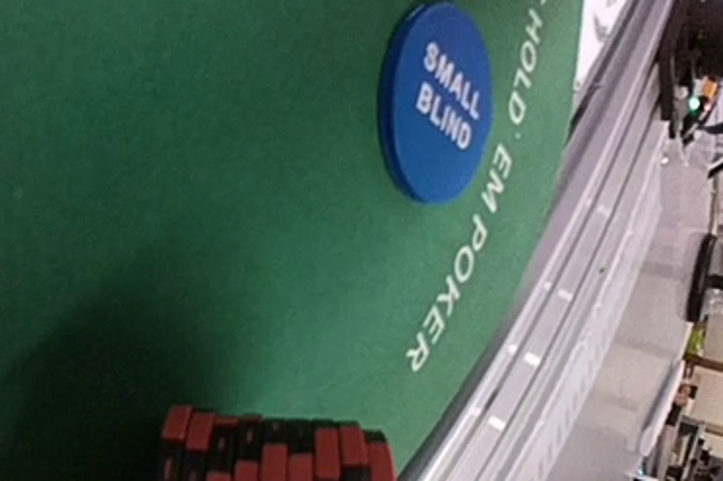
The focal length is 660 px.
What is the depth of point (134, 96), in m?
0.093
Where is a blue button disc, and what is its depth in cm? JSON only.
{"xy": [435, 121], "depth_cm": 14.8}
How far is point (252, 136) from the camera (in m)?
0.112
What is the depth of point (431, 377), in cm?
17.7
